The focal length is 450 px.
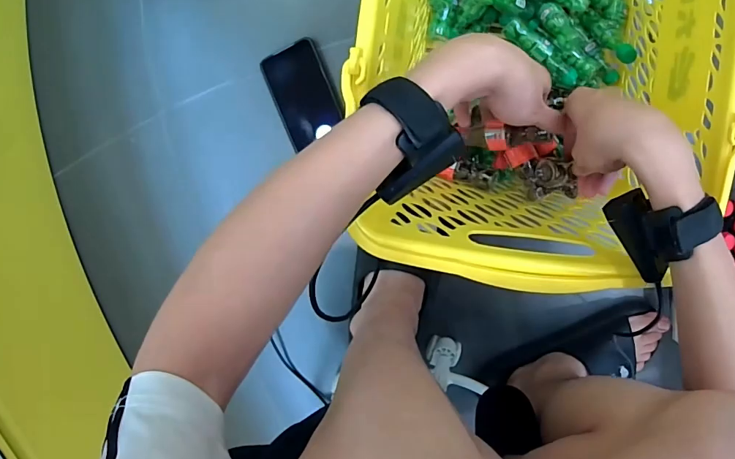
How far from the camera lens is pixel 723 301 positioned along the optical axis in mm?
220

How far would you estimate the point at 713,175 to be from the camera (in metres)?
0.28

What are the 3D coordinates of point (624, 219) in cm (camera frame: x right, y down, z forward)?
(18.9, -1.0, 29.6)

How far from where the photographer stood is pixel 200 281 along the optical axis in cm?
22.3

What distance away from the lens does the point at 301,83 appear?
536mm

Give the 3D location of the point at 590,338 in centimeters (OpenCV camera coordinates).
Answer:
(30.3, 15.0, 55.1)

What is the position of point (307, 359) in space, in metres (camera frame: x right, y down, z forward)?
(-0.100, 0.200, 0.685)

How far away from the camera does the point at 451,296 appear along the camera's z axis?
602mm

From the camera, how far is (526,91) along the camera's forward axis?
27.9 cm

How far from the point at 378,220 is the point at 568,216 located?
0.19m

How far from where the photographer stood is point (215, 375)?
231mm

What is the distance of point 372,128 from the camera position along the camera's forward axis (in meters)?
0.24

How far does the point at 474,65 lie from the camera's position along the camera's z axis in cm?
25.0
